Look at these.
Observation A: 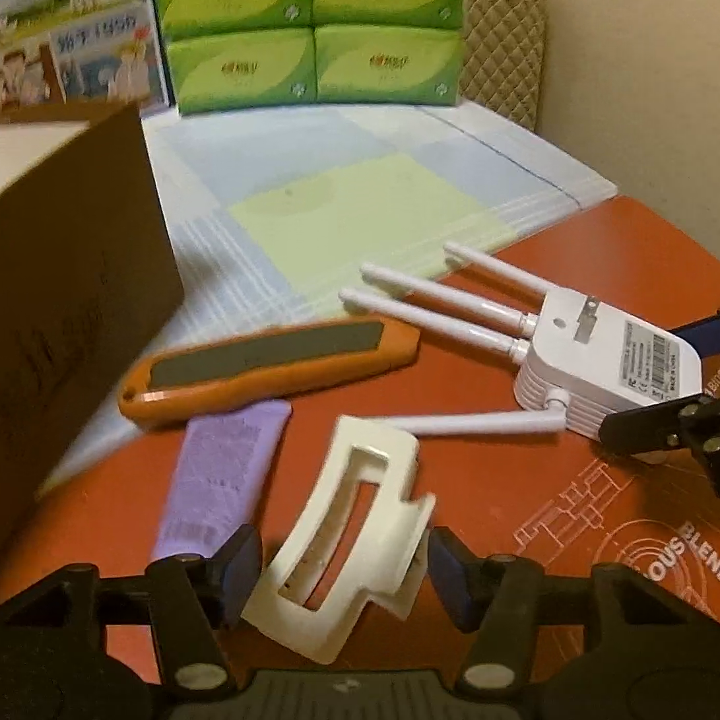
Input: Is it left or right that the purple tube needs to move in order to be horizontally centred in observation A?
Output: Right.
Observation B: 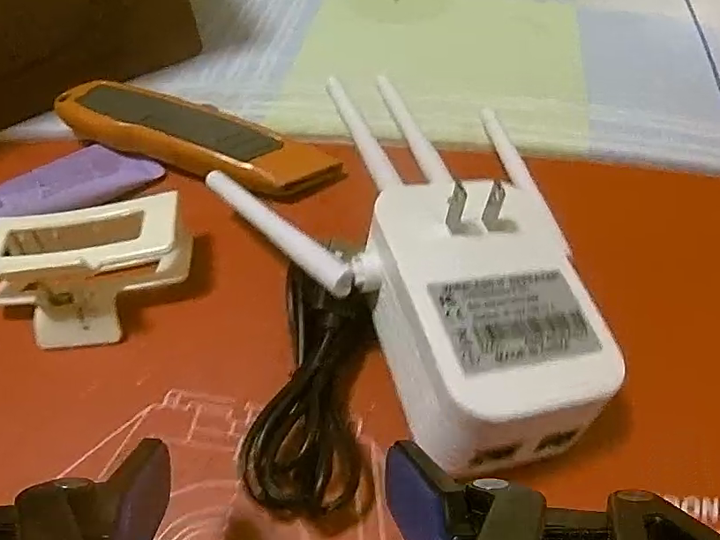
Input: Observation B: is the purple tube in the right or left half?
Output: Left.
